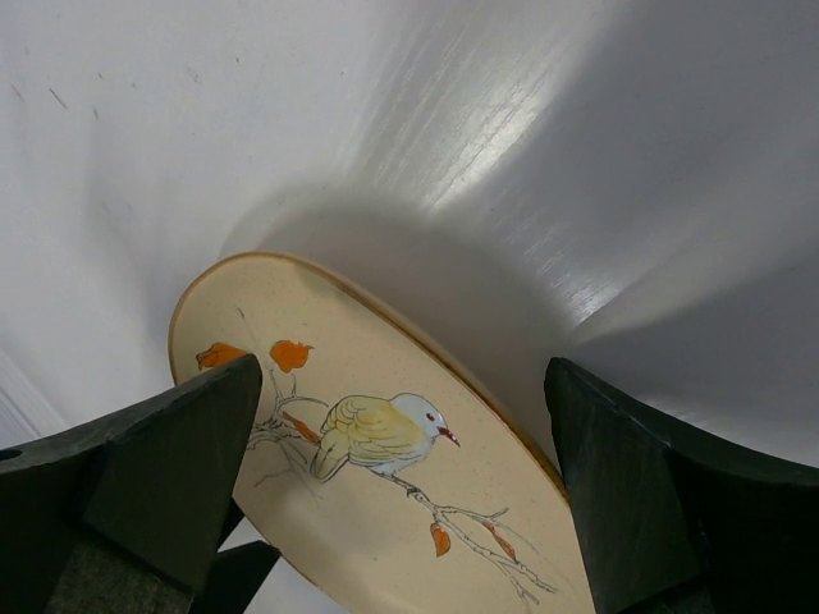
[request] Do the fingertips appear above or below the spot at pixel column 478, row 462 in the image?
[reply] above
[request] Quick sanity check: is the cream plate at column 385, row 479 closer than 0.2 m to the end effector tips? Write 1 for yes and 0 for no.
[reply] 1
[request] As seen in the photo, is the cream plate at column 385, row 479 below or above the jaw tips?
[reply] below
